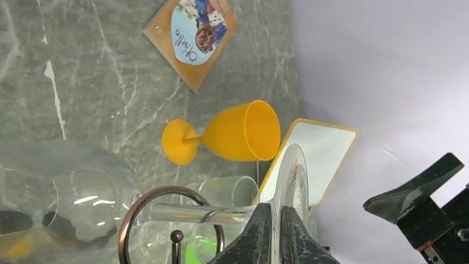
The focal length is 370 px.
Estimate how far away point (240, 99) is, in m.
0.733
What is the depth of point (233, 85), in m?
0.716
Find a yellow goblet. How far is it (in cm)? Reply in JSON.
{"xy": [242, 134], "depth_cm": 47.2}
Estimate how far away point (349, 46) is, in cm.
89.4
